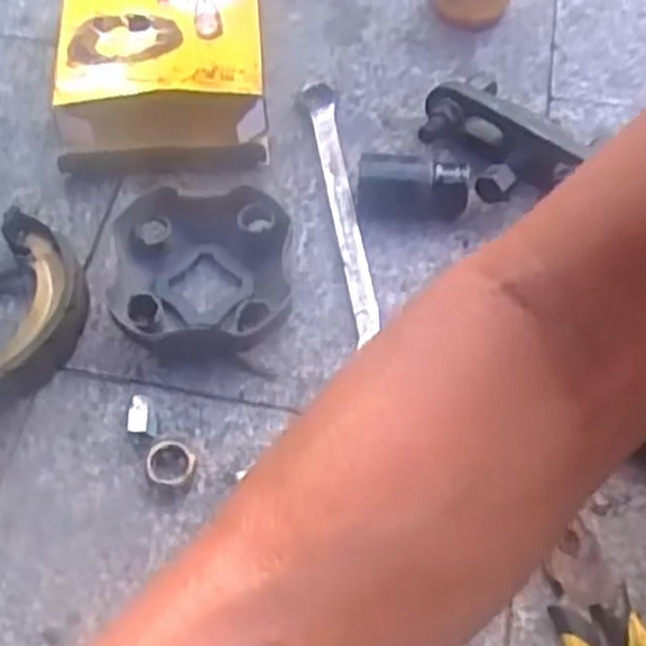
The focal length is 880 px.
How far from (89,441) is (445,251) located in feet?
0.882

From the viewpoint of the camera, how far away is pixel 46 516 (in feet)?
1.670

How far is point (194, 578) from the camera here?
0.731 ft

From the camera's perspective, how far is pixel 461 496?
0.231 meters

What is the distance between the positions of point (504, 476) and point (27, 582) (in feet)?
1.137

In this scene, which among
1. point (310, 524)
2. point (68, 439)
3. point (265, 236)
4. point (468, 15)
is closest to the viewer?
point (310, 524)

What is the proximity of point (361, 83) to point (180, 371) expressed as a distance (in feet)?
0.900

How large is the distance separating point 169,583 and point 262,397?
0.325 metres

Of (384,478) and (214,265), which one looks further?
(214,265)

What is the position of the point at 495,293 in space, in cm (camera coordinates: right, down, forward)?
(4.8, -0.8, 24.7)

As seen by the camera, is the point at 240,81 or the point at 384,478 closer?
the point at 384,478

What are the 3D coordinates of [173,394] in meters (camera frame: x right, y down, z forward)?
(-0.094, 0.045, 0.548)

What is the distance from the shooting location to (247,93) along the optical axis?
24.60 inches

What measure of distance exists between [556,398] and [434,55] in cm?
51.5

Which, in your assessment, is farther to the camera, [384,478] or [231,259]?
[231,259]

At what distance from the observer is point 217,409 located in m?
0.545

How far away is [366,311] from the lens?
0.571 meters

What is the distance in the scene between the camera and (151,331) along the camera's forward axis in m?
0.538

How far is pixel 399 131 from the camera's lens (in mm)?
666

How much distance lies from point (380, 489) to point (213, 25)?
0.538 meters

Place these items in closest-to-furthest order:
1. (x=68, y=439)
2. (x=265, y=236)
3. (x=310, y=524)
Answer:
(x=310, y=524) < (x=68, y=439) < (x=265, y=236)

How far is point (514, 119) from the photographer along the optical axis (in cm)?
63.3

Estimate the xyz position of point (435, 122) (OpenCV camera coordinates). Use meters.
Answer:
(0.080, -0.143, 0.634)
